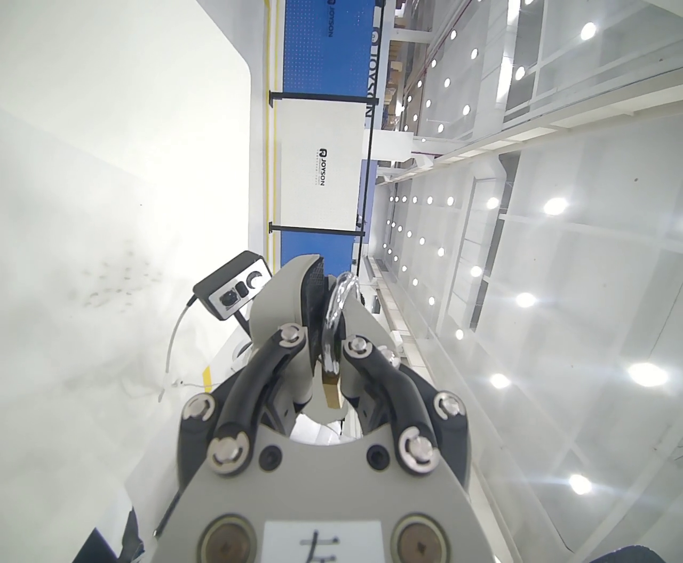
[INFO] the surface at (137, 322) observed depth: 0.29 meters.
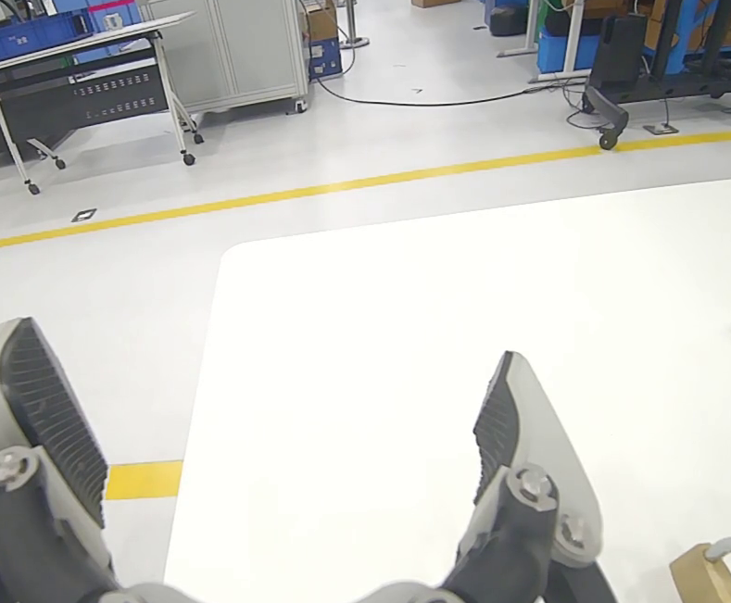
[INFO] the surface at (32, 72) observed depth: 2.42 meters.
